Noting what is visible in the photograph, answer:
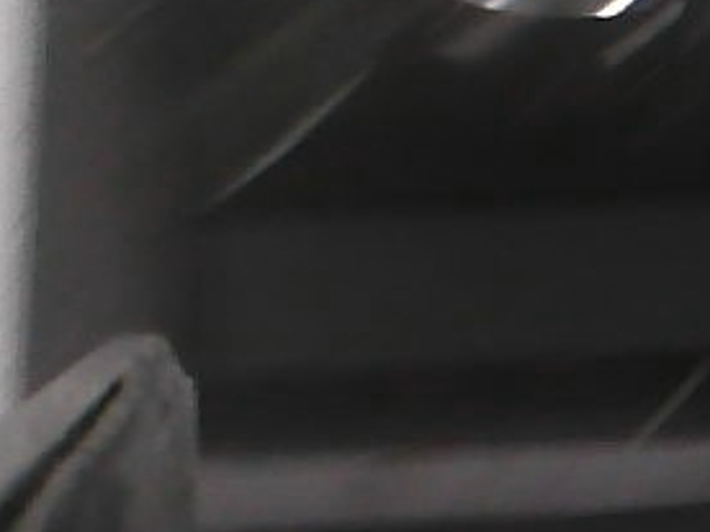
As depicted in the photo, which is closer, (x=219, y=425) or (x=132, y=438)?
(x=132, y=438)

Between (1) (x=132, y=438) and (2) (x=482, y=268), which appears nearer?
(1) (x=132, y=438)

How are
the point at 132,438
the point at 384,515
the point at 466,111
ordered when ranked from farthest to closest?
the point at 466,111 → the point at 384,515 → the point at 132,438

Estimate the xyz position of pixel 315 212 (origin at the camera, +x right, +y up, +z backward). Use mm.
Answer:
(-9, 12, -291)

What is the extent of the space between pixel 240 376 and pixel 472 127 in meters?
0.08

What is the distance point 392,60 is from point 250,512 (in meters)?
0.11

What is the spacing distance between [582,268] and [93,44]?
12.5 centimetres

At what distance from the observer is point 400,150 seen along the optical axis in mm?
295

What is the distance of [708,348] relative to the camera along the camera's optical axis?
0.28 m

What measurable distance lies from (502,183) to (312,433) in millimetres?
70

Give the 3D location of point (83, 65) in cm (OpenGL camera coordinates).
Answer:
(-6.2, 4.7, -30.4)

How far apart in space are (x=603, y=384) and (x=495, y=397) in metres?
0.02

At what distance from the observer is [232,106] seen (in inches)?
11.80

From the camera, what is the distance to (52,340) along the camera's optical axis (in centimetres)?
28.7

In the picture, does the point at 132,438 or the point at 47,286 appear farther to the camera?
the point at 47,286

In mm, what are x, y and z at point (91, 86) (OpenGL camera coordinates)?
(-60, 42, -303)

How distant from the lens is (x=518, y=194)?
290 mm

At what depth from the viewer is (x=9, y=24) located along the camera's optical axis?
12.25 inches

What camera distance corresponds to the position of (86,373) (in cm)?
10.7

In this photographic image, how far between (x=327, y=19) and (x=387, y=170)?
42 millimetres

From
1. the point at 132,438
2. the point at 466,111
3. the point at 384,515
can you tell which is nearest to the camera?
the point at 132,438

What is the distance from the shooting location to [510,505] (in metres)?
0.27

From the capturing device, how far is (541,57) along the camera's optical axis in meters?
0.30
